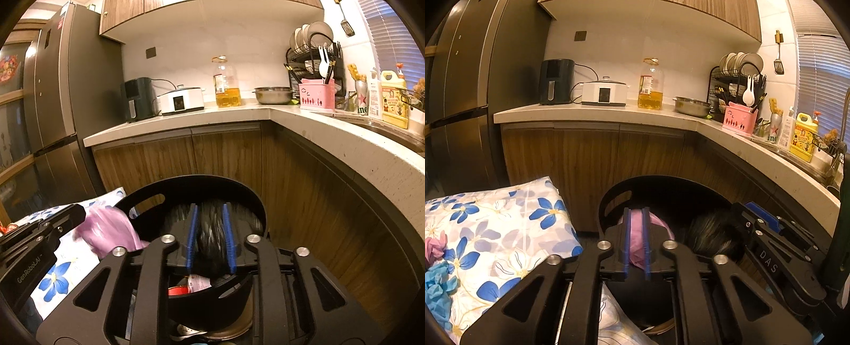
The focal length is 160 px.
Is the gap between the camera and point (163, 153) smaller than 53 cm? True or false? False.
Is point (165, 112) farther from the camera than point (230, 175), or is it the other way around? Point (165, 112).
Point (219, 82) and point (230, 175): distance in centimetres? 56.8 cm.
